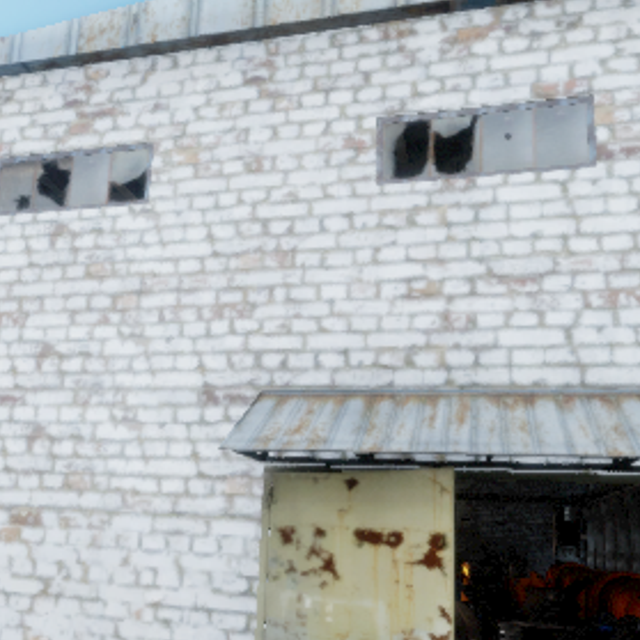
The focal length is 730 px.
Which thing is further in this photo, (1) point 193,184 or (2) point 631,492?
(2) point 631,492

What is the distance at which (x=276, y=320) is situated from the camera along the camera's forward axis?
10.5 m

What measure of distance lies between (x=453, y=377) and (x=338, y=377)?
152 cm

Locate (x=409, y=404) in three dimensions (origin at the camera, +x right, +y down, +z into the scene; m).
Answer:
(1.09, 1.10, 9.31)

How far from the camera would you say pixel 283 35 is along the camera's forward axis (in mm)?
11815

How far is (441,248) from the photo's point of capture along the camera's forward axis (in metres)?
10.3

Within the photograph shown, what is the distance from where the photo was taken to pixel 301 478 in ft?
31.1

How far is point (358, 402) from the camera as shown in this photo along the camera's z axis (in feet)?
31.2

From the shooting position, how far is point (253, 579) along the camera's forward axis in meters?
9.47

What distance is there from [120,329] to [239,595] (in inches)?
170

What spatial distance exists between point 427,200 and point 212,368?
3.83m

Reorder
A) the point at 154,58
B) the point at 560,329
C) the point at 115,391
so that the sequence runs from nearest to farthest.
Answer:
the point at 560,329 → the point at 115,391 → the point at 154,58

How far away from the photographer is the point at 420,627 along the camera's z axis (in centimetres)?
780

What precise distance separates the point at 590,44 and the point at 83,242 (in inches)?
309

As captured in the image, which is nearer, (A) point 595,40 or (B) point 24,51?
(A) point 595,40

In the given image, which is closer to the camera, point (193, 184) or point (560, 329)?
point (560, 329)

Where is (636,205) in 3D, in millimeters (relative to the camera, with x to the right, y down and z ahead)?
(4003, -1413, 9960)

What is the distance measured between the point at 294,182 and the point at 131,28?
3.91m

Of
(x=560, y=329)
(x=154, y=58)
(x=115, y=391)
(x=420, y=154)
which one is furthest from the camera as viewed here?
(x=420, y=154)

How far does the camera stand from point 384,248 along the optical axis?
10.5m

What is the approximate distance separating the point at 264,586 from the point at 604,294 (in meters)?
5.76

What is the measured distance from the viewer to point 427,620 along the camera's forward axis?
776 centimetres

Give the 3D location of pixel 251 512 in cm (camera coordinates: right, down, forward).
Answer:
(-96, 265, 974)
